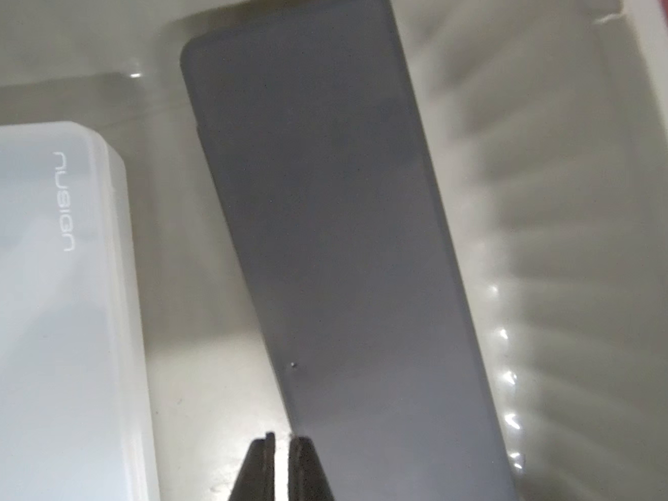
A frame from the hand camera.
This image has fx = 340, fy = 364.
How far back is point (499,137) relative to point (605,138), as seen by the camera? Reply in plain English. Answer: I'd say 29 mm.
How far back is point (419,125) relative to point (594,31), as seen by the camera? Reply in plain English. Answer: I'd say 21 mm.
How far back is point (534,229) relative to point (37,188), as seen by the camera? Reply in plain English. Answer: I'd say 39 mm.
